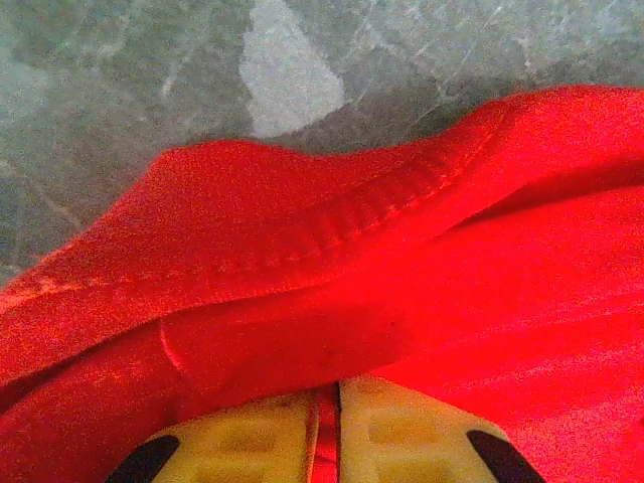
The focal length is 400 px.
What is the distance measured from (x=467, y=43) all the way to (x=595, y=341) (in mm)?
79

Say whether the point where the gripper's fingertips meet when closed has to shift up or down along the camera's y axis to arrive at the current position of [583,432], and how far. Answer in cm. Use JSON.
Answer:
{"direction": "down", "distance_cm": 2.2}

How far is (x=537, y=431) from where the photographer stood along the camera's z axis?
110mm

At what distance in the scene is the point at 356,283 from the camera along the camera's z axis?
0.070 meters

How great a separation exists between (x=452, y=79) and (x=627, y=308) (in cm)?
7.7

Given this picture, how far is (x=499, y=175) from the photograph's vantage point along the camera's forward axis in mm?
69

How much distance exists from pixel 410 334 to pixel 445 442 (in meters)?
0.020

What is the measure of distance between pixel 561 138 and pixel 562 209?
0.016m

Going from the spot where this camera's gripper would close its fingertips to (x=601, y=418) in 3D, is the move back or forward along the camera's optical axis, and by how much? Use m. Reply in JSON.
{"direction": "forward", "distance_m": 0.023}

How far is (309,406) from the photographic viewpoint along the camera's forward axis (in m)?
0.076

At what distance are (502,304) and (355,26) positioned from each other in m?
0.060

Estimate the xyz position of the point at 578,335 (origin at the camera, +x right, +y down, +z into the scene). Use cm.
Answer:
(6.5, 2.3, 9.7)

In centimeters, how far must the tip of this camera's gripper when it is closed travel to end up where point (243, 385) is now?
2.9

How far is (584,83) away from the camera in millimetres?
85

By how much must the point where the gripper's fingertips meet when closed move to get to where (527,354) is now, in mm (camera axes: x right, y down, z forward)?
(49, -8, 1)

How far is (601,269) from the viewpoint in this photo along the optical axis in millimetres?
85

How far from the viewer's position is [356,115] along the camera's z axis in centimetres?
6.9

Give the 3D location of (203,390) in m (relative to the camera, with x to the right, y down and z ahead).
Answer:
(-0.020, 0.026, 0.068)

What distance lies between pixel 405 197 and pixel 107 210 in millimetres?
47

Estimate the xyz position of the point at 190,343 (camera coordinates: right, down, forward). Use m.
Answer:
(-0.020, 0.016, 0.063)

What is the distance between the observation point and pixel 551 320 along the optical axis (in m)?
0.094

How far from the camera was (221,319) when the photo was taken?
0.209 ft

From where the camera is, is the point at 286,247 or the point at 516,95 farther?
the point at 516,95
